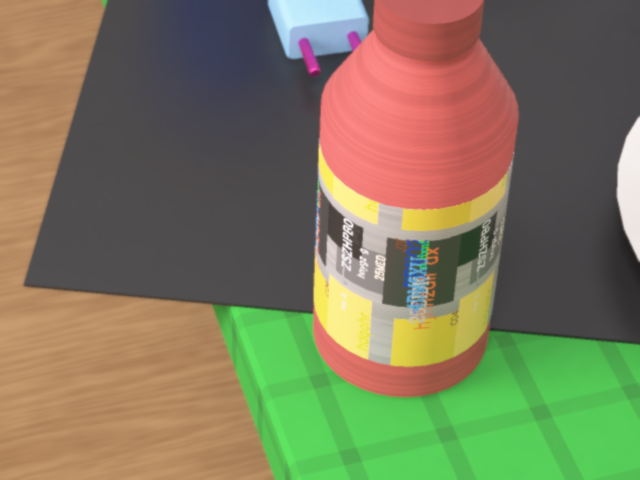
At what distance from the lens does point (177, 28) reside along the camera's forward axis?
0.713 metres

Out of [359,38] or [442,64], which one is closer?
[442,64]

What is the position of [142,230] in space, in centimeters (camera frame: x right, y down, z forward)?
(-6.1, -0.3, 63.5)

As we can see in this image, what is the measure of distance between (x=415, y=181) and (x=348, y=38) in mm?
188

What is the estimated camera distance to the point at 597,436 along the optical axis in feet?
1.900

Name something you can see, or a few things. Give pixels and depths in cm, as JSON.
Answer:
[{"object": "bottle", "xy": [412, 200], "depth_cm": 52.5}]

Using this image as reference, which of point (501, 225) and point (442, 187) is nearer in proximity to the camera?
point (442, 187)

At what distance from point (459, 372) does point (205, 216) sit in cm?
11.2

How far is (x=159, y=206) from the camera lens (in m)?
0.644

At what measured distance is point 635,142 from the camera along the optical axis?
2.124 ft

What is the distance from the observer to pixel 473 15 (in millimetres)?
501

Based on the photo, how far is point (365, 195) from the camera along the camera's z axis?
0.530m

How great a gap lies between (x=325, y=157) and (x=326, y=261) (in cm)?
4.0

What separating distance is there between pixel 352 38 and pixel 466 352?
0.161 metres

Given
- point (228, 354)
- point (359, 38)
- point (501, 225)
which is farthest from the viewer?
point (228, 354)

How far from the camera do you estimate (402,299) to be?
554 mm

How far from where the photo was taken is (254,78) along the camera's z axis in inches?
27.29

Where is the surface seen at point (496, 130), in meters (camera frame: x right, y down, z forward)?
(0.050, -0.031, 0.523)
